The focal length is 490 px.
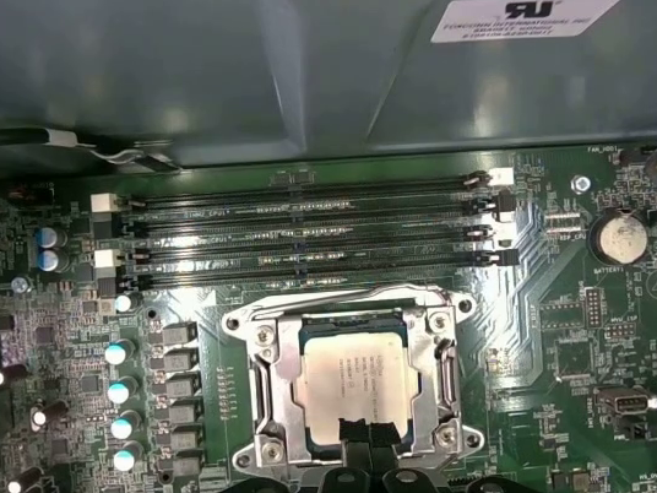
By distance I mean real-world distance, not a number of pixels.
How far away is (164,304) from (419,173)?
117 millimetres

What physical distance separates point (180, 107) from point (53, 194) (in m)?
0.10

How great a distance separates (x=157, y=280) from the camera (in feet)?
0.64

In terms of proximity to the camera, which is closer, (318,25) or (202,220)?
(318,25)

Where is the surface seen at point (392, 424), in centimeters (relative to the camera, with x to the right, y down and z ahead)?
(2.1, 5.8, 15.7)

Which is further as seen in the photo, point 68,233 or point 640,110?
point 68,233

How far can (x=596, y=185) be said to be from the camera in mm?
202

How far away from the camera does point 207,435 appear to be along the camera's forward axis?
19.7 centimetres

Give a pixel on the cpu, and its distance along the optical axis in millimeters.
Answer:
(352, 372), 190 millimeters

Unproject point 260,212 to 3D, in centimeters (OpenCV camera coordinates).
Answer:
(-2.7, -1.4, 19.7)

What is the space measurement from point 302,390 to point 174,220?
8.5cm

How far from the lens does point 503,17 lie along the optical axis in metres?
0.09

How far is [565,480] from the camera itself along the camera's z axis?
20.0 centimetres

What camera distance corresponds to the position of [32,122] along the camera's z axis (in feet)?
0.46

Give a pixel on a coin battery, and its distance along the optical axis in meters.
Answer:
[620,236], 0.195 meters

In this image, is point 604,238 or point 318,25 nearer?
point 318,25

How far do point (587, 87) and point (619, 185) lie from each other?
0.09 m

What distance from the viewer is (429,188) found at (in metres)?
0.20

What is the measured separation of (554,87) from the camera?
0.13 m

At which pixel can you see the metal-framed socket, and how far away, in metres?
[269, 382], 0.193 metres
